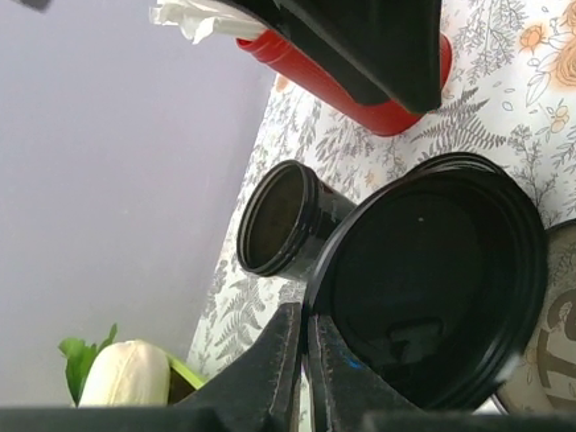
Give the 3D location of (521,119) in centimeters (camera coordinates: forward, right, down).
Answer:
(36.1, 16.4, -6.7)

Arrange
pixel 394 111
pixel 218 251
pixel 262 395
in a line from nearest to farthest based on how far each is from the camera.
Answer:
pixel 262 395, pixel 394 111, pixel 218 251

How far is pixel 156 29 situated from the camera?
70.2cm

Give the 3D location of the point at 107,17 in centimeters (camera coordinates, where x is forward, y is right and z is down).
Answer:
(67.1, -22.4, -24.5)

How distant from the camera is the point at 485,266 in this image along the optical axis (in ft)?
0.575

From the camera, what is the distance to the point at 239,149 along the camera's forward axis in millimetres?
754

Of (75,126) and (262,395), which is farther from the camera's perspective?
(75,126)

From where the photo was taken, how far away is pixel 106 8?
0.671 meters

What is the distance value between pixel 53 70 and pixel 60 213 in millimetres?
168

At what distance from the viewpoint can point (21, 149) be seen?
0.609m

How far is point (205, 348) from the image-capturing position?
0.635 meters

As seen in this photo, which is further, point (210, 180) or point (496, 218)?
point (210, 180)

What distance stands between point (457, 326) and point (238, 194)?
1.931 feet

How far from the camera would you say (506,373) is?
17.5 centimetres

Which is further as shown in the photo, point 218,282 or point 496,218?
point 218,282

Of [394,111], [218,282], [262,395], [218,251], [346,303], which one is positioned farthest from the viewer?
[218,251]

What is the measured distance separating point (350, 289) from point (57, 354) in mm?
562

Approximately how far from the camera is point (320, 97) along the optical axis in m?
0.457

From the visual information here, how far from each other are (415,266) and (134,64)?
23.97 inches

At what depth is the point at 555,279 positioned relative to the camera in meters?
0.216

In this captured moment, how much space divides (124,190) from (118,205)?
0.067ft

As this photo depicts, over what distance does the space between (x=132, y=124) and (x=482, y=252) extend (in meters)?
0.582

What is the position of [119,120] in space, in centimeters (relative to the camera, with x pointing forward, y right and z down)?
(67.0, -21.1, -11.8)
